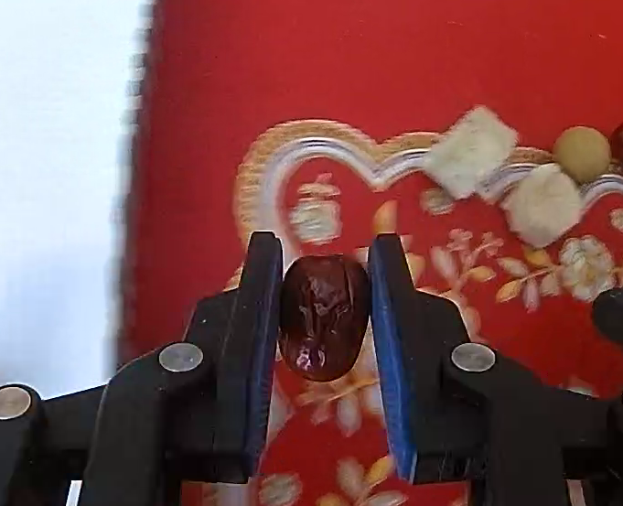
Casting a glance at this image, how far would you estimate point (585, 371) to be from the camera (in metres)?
0.198

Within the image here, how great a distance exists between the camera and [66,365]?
0.165 meters

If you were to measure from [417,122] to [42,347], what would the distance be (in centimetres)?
16.2

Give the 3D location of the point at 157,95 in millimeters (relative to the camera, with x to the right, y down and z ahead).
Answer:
(-58, -57, 200)

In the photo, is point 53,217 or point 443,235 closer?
point 53,217

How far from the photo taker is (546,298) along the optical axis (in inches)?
8.04

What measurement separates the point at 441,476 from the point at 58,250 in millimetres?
145

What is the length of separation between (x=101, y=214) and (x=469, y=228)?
0.436 feet

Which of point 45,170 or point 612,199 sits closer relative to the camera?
point 45,170

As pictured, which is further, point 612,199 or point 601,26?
point 601,26

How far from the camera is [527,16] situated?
248mm

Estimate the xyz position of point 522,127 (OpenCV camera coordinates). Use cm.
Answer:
(9.1, -5.1, 22.6)

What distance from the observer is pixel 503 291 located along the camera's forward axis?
0.664 ft

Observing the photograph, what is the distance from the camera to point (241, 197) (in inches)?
7.69

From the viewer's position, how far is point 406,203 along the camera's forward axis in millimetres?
206

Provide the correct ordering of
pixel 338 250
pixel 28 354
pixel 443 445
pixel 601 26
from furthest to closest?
pixel 601 26
pixel 338 250
pixel 28 354
pixel 443 445

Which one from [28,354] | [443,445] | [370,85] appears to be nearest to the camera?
[443,445]

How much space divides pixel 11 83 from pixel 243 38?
0.096 m

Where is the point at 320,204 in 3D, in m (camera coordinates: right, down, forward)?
(0.003, -0.017, 0.200)

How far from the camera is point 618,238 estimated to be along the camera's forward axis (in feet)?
0.718

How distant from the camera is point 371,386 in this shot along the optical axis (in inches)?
7.25

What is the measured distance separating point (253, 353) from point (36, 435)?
36 mm

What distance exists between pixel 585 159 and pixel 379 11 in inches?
4.38
